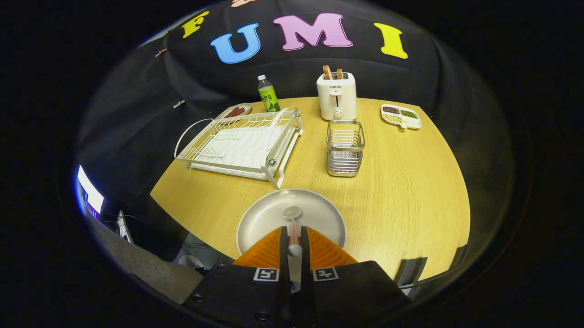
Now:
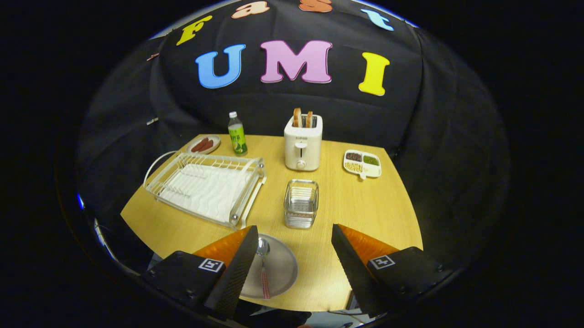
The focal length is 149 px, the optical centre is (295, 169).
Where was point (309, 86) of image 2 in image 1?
[332, 51]
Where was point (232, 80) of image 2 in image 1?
[253, 53]
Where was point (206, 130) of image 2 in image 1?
[235, 102]
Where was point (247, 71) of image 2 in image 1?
[267, 43]
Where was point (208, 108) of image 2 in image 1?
[234, 81]
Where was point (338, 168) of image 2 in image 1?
[377, 119]
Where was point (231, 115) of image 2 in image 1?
[259, 77]
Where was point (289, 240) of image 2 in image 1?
[333, 192]
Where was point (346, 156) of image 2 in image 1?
[382, 109]
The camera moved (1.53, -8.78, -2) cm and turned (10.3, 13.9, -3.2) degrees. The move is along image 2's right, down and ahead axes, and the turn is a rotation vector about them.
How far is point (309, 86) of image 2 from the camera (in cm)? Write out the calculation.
Same point in image 1: (332, 51)
Lens distortion: too large to triangulate
Depth by eye ≈ 61.9 cm
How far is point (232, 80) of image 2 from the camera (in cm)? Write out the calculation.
Same point in image 1: (253, 53)
Lens distortion: too large to triangulate
Depth by eye ≈ 59.5 cm
